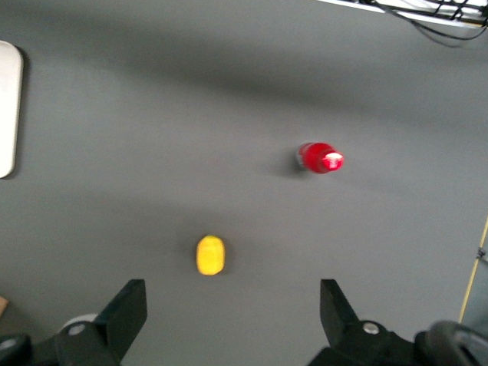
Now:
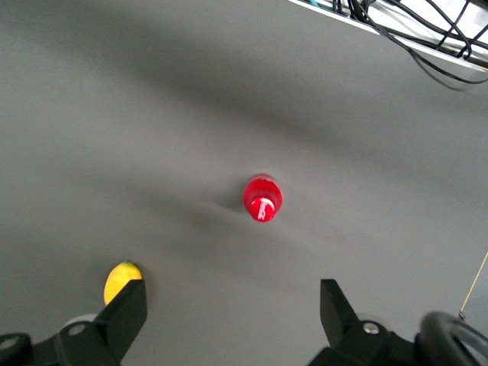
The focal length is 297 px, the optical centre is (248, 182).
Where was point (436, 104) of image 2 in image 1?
[440, 62]
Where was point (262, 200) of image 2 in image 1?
[331, 155]
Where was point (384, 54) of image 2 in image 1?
[391, 28]
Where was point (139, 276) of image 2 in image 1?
[223, 244]
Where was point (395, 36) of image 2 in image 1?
[398, 11]
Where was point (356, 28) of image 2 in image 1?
[365, 11]
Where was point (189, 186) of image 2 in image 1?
[249, 164]
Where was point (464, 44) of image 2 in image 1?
[456, 8]
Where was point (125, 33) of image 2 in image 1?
[176, 47]
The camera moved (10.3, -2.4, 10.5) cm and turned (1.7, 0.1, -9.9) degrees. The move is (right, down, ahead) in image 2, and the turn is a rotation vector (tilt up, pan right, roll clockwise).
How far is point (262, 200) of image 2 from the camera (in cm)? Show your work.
Same point in image 1: (331, 155)
Lens distortion: small
Without the rotation = (331, 155) rotated by (-1.7, -0.1, 9.9) degrees = (333, 178)
Shift in x = 333 - 262 = 71 px
Pixels from centre = 333 - 248 = 85 px
Depth = (focal length · move right - pixels from centre · move ahead) / shift = (297 · 10.3 - 85 · 10.5) / 71 = (3059.1 - 892.5) / 71 = 2166.6 / 71 = 30.5 cm
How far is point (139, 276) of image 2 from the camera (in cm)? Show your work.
Same point in image 1: (223, 244)
Lens distortion: small
Without the rotation = (223, 244) rotated by (-1.7, -0.1, 9.9) degrees = (211, 248)
Shift in x = 211 - 139 = 72 px
Pixels from centre = 211 - 248 = -37 px
Depth = (focal length · move right - pixels from centre · move ahead) / shift = (297 · 10.3 - (-37) · 10.5) / 72 = (3059.1 - (-388.5)) / 72 = 3447.6 / 72 = 47.9 cm
